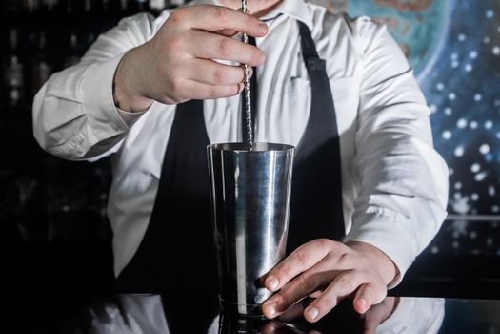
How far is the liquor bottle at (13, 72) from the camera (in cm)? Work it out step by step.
Edges: (12, 28), (12, 107)
Actual span: about 33.7 cm
Span in the image = 107 - 28 = 79 px
Focal length: about 680 px
Distance from the camera = focal length * actual span / span in the image = 680 * 33.7 / 79 = 290.1 cm
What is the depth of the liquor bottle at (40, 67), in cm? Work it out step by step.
Edges: (39, 31), (39, 88)
Actual span: about 24.8 cm
Span in the image = 88 - 31 = 57 px
Distance from the camera = focal length * actual span / span in the image = 680 * 24.8 / 57 = 295.9 cm
